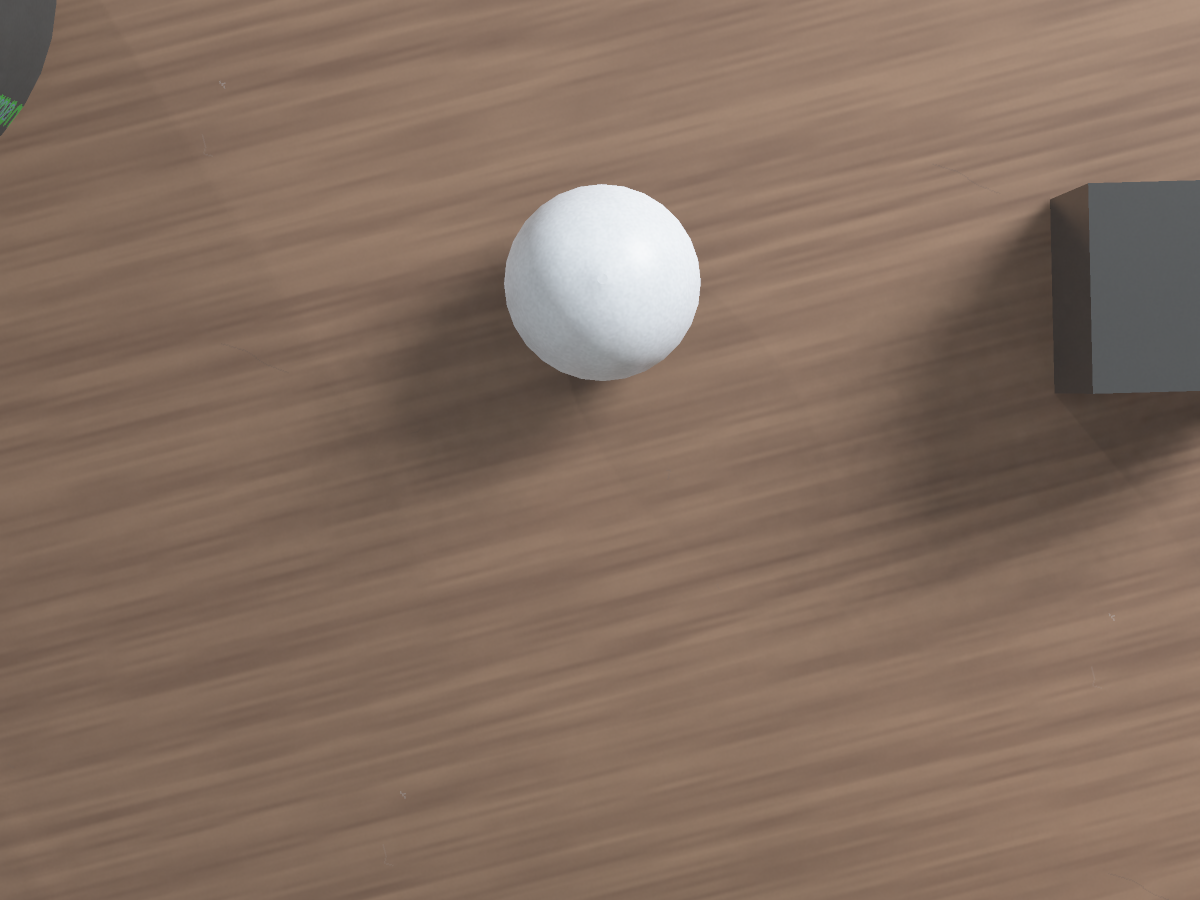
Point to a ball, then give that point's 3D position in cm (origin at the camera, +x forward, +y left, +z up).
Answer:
[602, 282], at (48.4, 0.0, 3.3)

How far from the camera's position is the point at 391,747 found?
1.726 feet

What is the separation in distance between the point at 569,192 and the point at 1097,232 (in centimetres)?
10.5

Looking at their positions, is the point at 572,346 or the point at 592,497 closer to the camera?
the point at 572,346

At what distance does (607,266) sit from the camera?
1.588 feet

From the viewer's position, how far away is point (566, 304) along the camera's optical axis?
48.6cm

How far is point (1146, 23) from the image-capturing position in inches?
20.56

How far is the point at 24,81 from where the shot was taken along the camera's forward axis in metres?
0.508

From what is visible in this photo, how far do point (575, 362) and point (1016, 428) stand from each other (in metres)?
0.099

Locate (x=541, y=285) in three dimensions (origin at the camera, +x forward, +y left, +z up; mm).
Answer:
(488, 12, 32)

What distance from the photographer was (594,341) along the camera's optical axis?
1.602ft

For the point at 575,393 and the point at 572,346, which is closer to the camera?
the point at 572,346

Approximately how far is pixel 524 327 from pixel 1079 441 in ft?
0.400

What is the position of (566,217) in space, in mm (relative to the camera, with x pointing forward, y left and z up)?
(490, 7, 46)

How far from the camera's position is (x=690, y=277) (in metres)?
0.494

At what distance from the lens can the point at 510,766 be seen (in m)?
0.526

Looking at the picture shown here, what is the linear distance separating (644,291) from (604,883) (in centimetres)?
13.0
